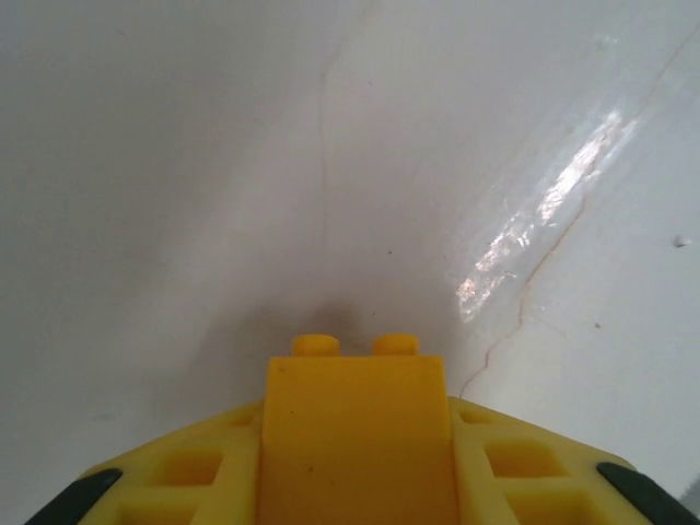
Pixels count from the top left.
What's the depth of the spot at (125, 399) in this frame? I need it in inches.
4.2 inches
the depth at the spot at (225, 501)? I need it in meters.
0.056 meters
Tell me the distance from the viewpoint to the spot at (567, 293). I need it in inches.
4.1 inches
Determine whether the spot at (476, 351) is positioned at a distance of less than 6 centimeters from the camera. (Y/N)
N
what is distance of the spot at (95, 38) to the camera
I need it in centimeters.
9.0 centimeters
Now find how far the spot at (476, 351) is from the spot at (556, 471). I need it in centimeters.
4.3 centimeters
